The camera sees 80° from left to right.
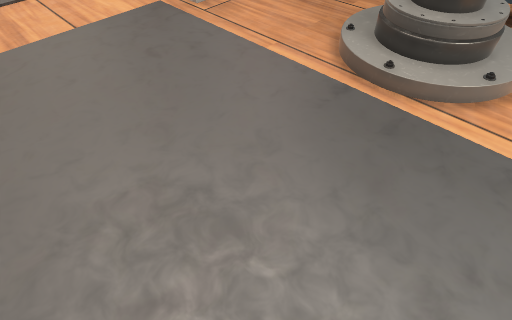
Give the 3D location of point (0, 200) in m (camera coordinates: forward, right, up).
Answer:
(0.538, -0.447, -0.071)

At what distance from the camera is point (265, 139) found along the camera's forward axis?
24.61 inches

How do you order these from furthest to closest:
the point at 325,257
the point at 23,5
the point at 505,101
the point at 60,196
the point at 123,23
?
the point at 23,5 > the point at 123,23 > the point at 505,101 > the point at 60,196 > the point at 325,257

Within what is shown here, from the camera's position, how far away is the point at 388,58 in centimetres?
76.4

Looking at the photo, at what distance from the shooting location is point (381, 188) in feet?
1.746

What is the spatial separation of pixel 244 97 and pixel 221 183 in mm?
261

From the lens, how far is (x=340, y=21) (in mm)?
1026

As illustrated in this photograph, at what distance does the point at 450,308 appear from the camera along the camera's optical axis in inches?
15.64

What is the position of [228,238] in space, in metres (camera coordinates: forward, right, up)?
(0.475, -0.042, -0.121)

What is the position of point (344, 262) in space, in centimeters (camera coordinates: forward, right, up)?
(44.3, 12.8, -14.8)

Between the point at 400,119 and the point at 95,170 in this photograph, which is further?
the point at 400,119

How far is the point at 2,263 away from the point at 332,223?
0.502 metres

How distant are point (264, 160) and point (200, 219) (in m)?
0.167

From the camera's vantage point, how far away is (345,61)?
2.746 feet

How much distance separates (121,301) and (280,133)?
0.404 metres

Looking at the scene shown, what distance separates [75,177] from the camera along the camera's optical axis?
1.869 feet

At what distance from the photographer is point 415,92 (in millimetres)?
714

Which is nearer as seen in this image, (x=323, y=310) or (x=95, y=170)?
(x=323, y=310)

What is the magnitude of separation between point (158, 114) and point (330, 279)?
0.496m

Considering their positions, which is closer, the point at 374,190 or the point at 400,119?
the point at 374,190

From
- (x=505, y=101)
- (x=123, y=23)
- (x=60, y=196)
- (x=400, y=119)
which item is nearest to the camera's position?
(x=60, y=196)

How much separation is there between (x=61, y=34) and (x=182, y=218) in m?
0.863

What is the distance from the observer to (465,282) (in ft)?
1.375
